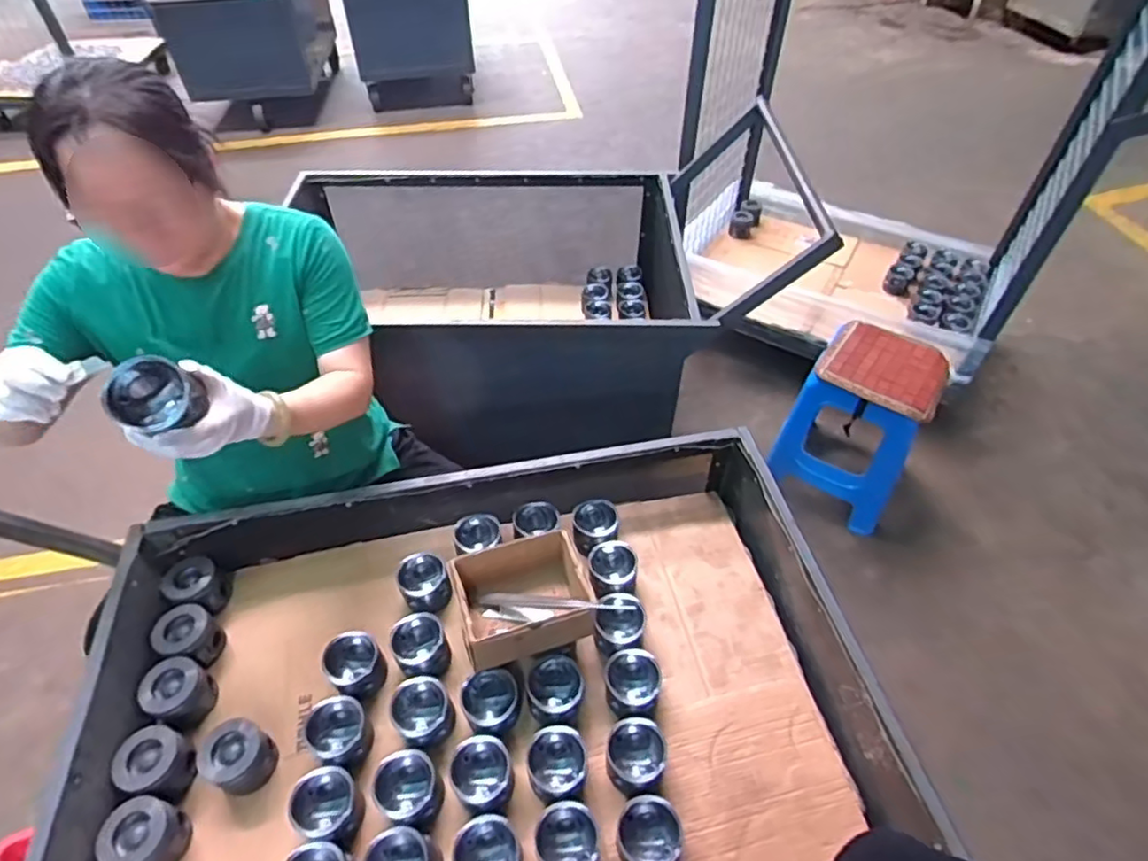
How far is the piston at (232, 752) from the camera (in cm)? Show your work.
Edges: (207, 734), (269, 780)
Real size: about 11.2 cm
Size in the image = sqrt((269 - 207)^2 + (780 - 734)^2) = 77 px
Focal length: about 630 px
Depth = focal length * real size / size in the image = 630 * 11.2 / 77 = 91.6 cm
